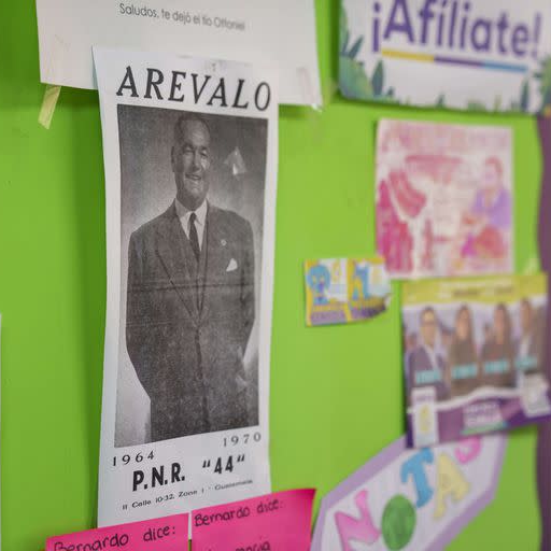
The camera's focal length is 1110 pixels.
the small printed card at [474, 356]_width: 5 inches
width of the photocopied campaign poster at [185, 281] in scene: 4 inches
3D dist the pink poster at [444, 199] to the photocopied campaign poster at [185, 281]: 9 inches
